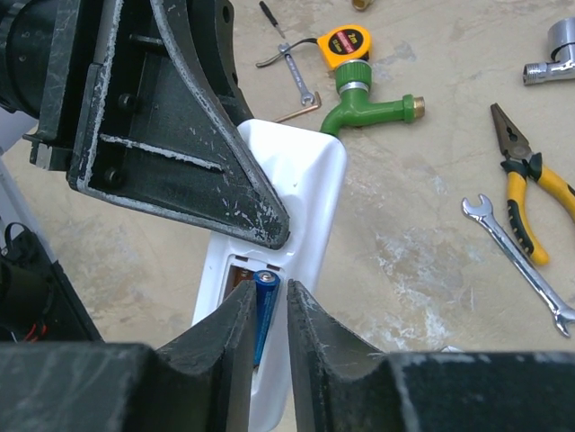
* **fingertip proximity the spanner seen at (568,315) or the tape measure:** The spanner.
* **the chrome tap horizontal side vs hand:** Right.
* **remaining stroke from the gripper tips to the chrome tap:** 29.5 cm.
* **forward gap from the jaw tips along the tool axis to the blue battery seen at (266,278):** 0.5 cm.
